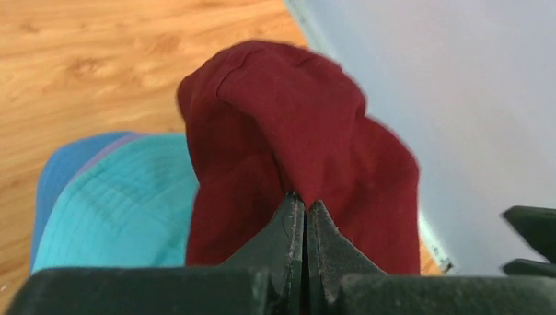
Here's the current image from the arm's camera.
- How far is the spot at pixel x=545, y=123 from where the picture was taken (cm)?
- 53.8 cm
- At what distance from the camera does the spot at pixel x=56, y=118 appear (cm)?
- 46.4 cm
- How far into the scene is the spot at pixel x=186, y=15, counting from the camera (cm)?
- 59.9 cm
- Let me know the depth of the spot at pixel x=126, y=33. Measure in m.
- 0.542 m
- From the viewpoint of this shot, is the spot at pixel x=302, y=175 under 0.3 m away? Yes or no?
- yes
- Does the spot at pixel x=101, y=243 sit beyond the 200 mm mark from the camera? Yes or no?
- yes
